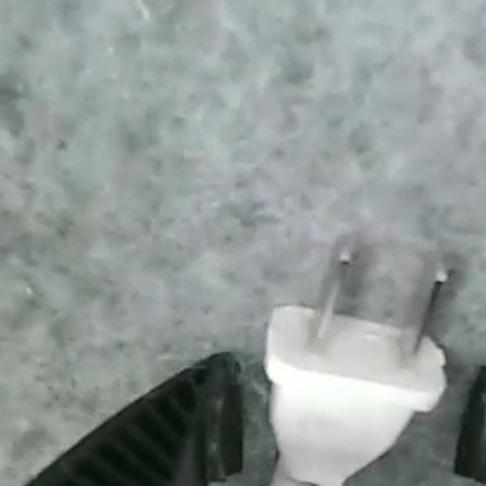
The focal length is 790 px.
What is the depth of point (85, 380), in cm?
11.9
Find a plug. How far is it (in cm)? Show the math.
Position in the image: (350, 377)
Opposite edges: (273, 393), (439, 398)
Apparent size = sqrt((439 - 273)^2 + (398 - 393)^2) = 166 px
Real size: about 2.3 cm
Distance from the camera = focal length * real size / apparent size = 790 * 2.3 / 166 = 10.9 cm
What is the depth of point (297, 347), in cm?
10.8
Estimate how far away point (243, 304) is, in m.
0.113
